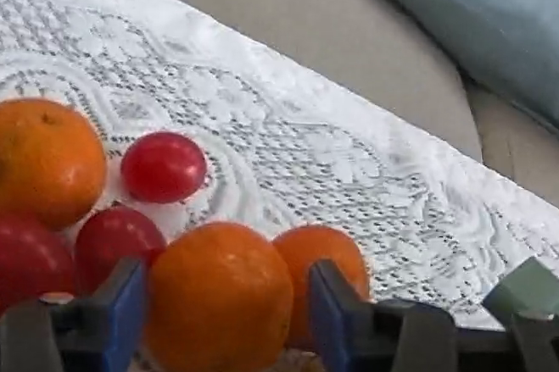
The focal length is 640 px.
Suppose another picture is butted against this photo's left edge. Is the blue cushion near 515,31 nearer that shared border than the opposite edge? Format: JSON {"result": "no"}
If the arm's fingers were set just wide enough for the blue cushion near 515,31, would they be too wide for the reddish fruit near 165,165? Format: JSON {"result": "yes"}
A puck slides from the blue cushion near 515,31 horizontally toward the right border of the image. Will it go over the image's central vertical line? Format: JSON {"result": "no"}
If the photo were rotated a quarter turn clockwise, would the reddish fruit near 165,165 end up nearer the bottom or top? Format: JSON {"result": "top"}
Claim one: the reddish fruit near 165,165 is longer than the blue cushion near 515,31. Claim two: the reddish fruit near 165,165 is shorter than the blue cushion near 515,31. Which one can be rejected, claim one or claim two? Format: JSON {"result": "claim one"}
